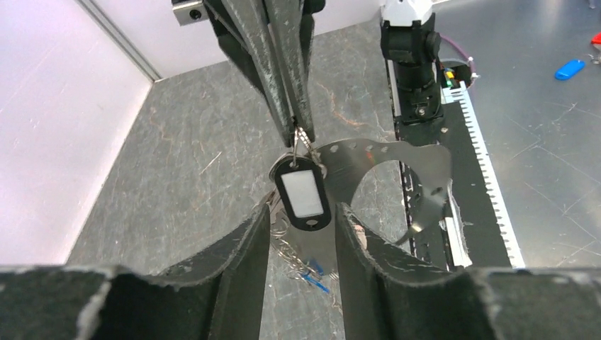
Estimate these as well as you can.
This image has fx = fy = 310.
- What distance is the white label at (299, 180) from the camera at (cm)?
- 13.6 cm
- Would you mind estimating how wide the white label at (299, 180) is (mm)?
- 14 mm
